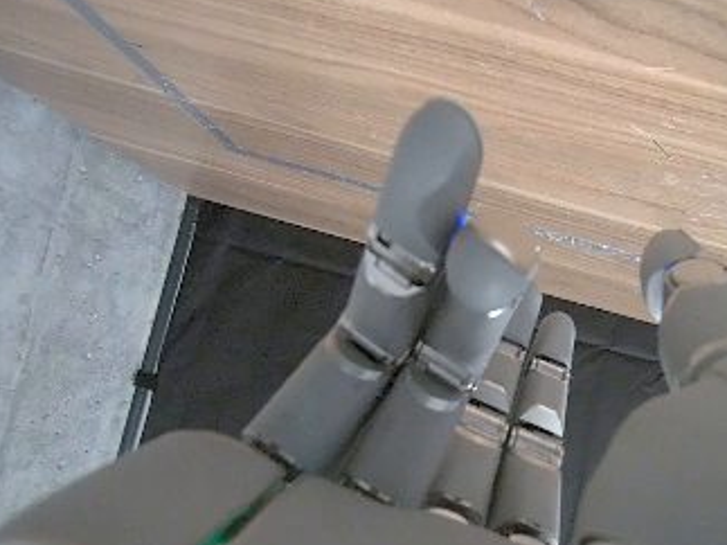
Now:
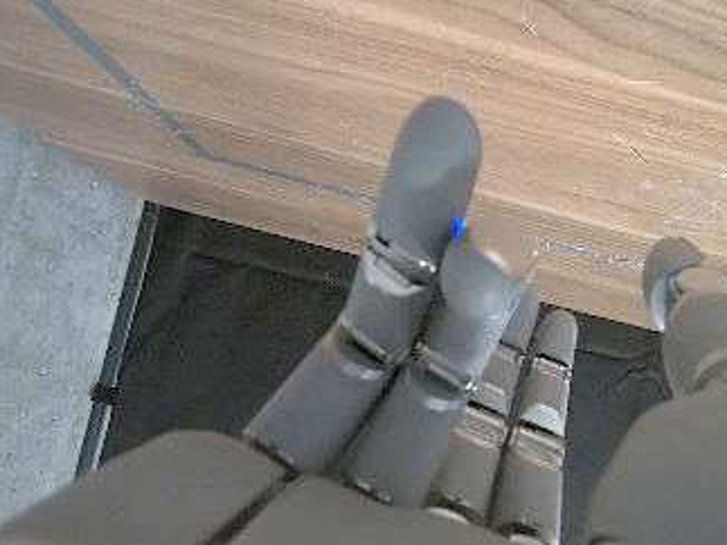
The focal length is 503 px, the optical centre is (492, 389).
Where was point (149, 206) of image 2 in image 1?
[191, 199]
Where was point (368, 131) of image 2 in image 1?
[384, 124]
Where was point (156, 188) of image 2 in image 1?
[198, 182]
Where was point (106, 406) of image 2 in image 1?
[148, 391]
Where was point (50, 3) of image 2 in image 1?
[80, 1]
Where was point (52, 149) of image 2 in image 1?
[101, 144]
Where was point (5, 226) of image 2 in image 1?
[56, 217]
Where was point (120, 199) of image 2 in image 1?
[164, 192]
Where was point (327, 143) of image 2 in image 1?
[347, 136]
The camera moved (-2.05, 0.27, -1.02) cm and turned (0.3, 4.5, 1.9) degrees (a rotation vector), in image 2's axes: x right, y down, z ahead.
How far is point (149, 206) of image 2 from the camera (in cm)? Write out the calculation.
Same point in image 1: (191, 199)
Lens distortion: small, but non-square pixels can throw off triangulation
Depth ≈ 74.5 cm
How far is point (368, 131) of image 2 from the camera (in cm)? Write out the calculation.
Same point in image 1: (384, 124)
Lens distortion: small, but non-square pixels can throw off triangulation
Depth ≈ 36.4 cm
